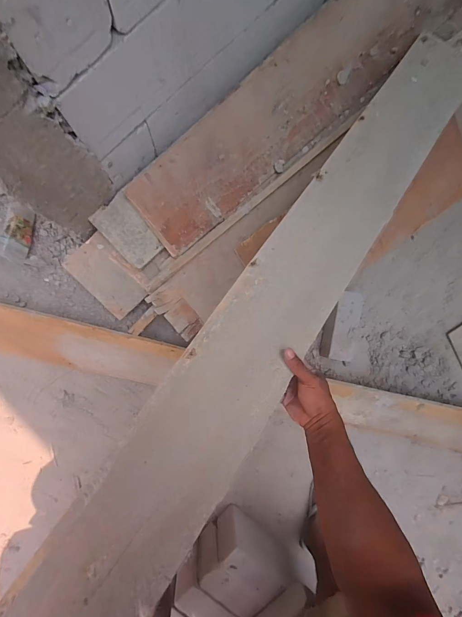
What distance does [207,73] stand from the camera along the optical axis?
2.530 feet

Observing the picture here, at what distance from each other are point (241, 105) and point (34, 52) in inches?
19.79

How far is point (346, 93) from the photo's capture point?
0.878m

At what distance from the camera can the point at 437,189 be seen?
37.82 inches

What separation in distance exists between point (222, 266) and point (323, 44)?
1.934 ft

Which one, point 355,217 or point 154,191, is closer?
point 355,217

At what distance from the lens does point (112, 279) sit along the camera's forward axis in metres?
0.883

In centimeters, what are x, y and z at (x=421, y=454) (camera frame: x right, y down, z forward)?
(61.5, 48.4, 94.8)

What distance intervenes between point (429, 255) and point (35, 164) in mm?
1030

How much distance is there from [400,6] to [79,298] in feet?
3.677

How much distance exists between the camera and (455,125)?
0.927 m

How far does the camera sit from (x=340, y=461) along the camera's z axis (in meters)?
0.427

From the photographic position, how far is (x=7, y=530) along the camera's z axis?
34.64 inches

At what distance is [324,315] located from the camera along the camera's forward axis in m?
0.560

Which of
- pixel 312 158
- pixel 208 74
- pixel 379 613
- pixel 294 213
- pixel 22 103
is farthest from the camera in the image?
pixel 312 158

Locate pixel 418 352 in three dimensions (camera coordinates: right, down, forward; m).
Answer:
(0.594, 0.153, 0.968)

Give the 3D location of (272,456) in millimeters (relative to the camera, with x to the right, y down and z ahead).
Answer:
(132, 476, 931)

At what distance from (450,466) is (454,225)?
766 mm

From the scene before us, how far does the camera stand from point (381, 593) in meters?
0.319

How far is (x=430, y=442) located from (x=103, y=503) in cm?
96.9

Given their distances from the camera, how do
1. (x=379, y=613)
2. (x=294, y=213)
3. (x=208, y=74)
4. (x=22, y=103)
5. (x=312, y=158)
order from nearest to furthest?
1. (x=379, y=613)
2. (x=22, y=103)
3. (x=294, y=213)
4. (x=208, y=74)
5. (x=312, y=158)

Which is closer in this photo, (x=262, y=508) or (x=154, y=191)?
(x=154, y=191)

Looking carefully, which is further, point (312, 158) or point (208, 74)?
point (312, 158)
